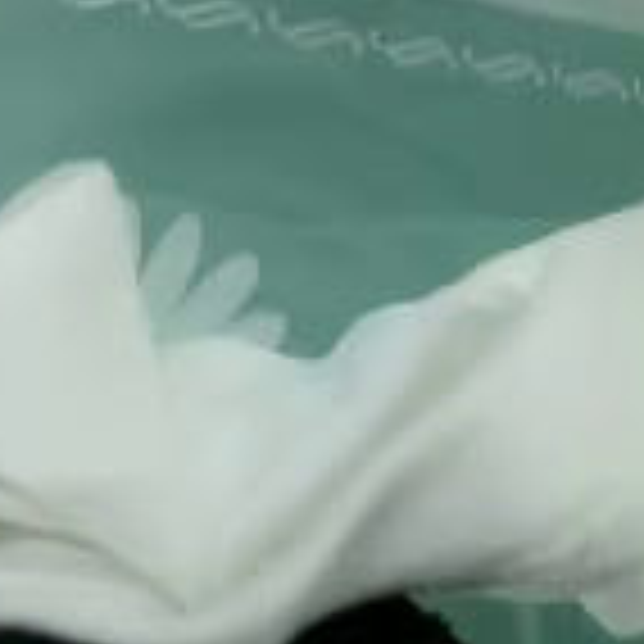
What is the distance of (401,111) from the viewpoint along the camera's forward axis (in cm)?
35.2

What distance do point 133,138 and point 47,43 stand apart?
36 mm

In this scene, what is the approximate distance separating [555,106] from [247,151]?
0.12 meters

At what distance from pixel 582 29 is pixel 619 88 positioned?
0.97 inches

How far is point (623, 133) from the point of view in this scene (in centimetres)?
39.1

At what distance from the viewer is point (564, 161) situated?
38.1cm

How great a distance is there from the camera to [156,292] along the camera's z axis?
0.32m

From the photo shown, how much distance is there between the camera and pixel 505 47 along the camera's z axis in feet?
1.21

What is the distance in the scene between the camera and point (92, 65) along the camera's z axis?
307 millimetres

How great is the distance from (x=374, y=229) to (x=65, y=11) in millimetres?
115

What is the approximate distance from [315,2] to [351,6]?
1.2cm

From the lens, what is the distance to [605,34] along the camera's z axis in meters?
0.39

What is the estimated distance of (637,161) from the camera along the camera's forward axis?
394mm

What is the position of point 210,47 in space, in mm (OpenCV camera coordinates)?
(-33, -82, 323)

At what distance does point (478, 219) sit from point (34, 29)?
0.15m

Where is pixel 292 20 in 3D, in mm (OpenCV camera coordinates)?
(-9, -92, 335)

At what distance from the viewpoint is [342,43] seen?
34.2cm

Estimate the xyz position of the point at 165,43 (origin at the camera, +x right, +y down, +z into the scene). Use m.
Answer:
(-0.046, -0.082, 0.317)
